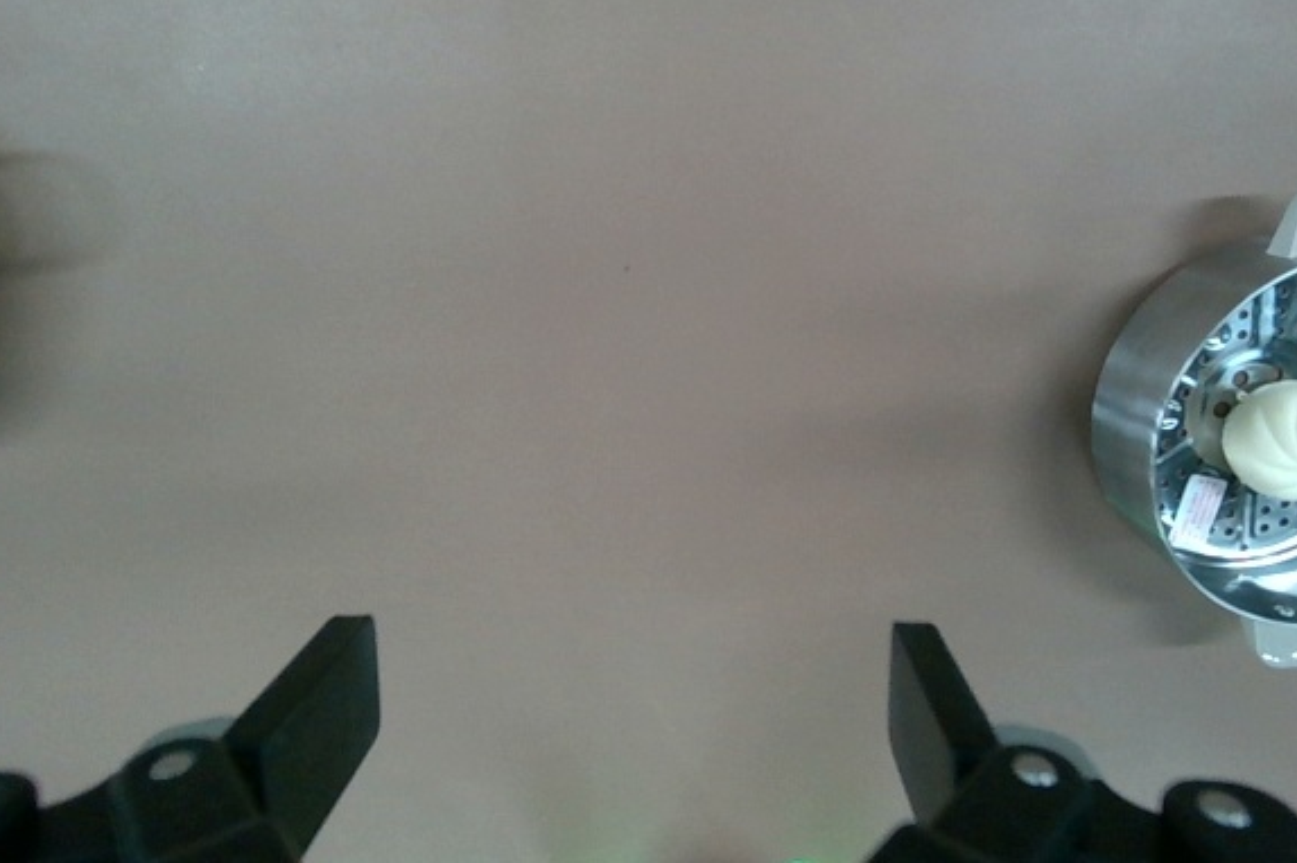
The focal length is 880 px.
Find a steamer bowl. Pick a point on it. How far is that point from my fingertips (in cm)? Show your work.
Where the fingertips would meet: pixel (641, 642), depth ≈ 16.4 cm
Steamer bowl: pixel (1151, 401), depth ≈ 52.0 cm
Forward = object depth − fingertip depth = 52.0 − 16.4 = 35.6 cm
Right of the fingertips ≈ 28.1 cm
Down from the fingertips ≈ -1.4 cm
Total distance = √(forward² + right² + down²) = √(35.6² + 28.1² + (-1.4)²) = 45.4 cm
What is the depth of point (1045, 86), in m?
0.54
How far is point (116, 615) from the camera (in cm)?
58.7
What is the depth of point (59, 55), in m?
0.50
